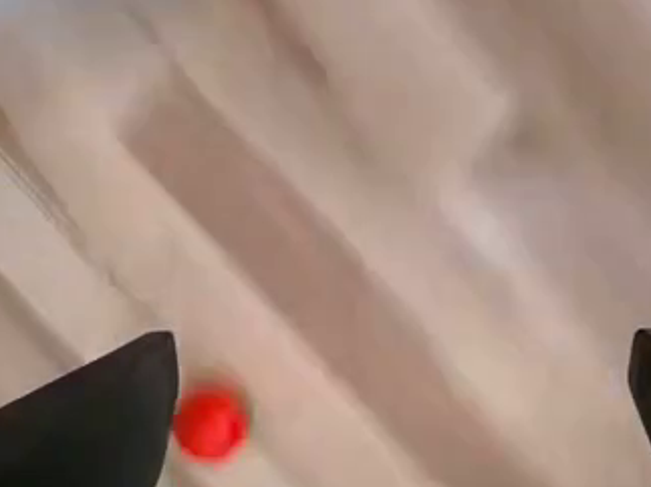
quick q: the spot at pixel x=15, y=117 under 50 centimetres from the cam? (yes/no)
Yes
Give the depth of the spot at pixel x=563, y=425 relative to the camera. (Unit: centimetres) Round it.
28 centimetres
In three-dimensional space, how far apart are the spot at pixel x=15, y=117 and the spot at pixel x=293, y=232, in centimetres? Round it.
13 centimetres
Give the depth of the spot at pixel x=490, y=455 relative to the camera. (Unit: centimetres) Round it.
29 centimetres
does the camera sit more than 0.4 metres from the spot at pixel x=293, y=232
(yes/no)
No
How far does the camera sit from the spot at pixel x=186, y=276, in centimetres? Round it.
29 centimetres
